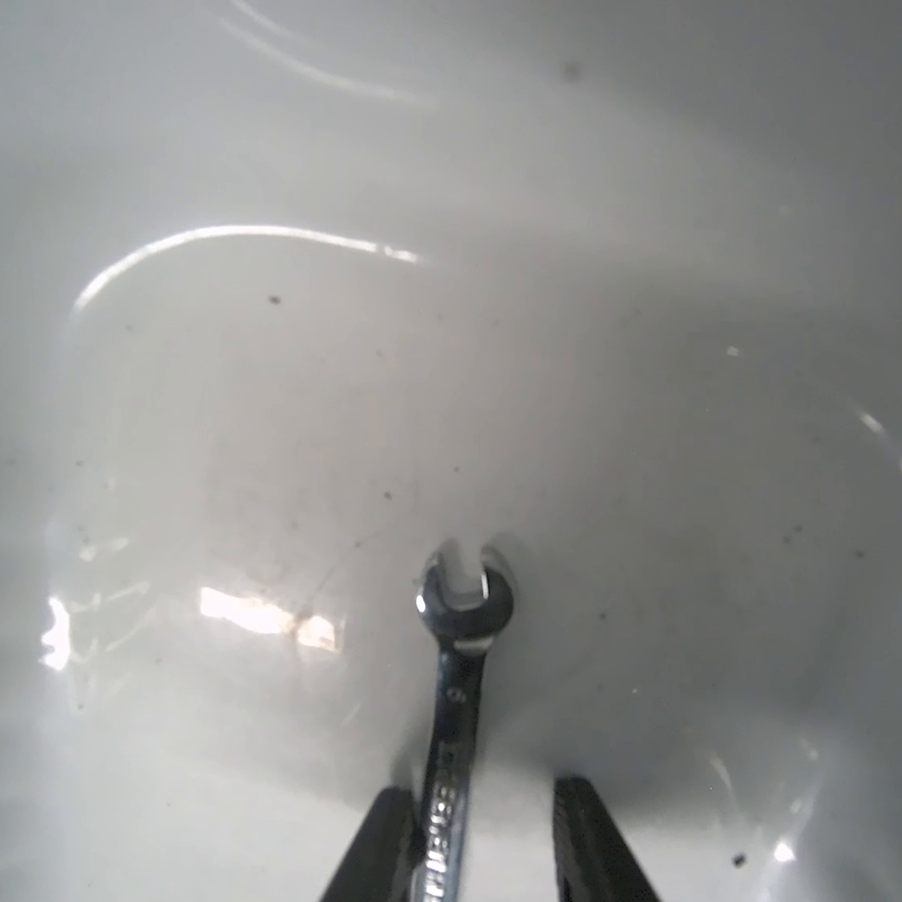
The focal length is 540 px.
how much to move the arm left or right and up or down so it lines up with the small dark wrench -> 0.1 cm to the left and 3.2 cm up
